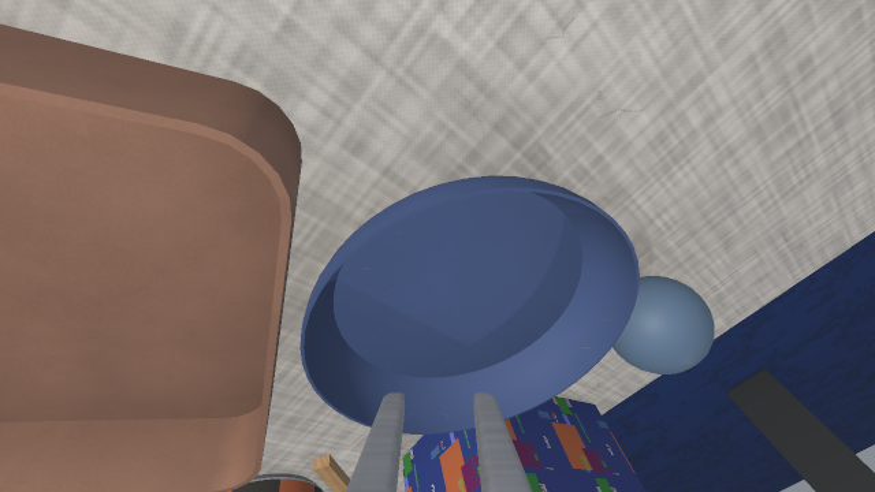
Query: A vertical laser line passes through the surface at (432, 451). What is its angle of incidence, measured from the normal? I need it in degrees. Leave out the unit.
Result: 90
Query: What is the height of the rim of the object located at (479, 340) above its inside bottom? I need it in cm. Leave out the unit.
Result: 2.2
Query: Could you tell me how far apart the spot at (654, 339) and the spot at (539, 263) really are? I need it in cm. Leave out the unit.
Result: 5.5
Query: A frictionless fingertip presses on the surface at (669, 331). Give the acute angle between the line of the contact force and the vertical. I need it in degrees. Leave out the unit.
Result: 49
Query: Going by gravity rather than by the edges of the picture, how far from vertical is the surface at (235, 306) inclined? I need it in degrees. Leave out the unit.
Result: 90
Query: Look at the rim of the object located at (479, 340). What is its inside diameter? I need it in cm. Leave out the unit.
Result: 12.1
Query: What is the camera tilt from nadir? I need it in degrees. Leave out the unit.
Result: 38
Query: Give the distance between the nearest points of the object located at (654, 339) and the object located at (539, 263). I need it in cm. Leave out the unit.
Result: 0.5
